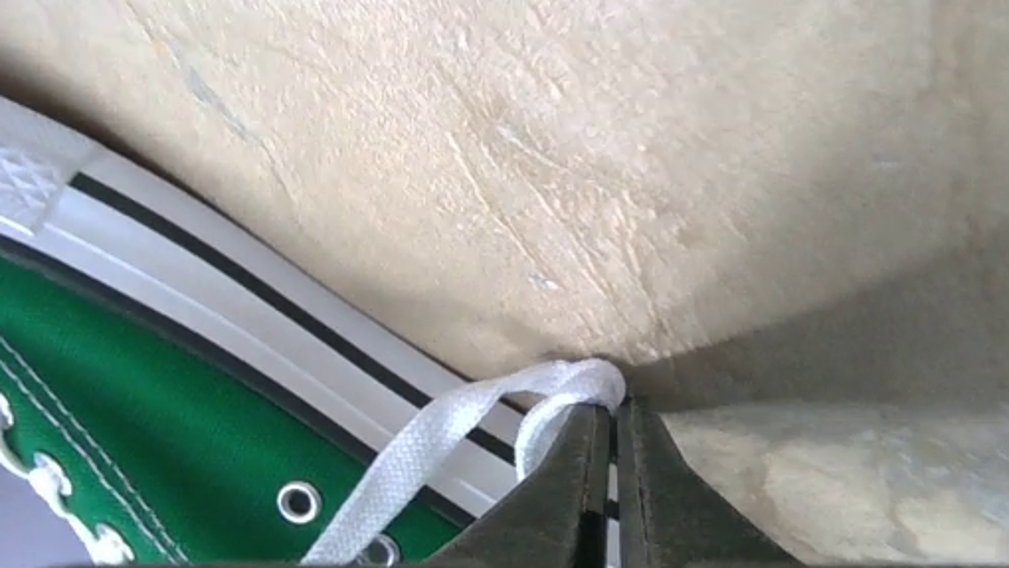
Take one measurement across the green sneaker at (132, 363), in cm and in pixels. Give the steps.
Actual span ≈ 6.7 cm
Endpoints: (64, 519), (203, 204)
Span in the image = √((203 − 64)² + (519 − 204)²) = 344 px
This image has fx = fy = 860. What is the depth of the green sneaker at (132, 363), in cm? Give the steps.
Depth = focal length × actual span / span in the image = 860 × 6.7 / 344 = 16.8 cm
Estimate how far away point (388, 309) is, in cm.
17.2
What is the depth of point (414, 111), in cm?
11.6
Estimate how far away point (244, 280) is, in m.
0.17
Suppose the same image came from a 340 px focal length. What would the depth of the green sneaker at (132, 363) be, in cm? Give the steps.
Depth = focal length × actual span / span in the image = 340 × 6.7 / 344 = 6.6 cm
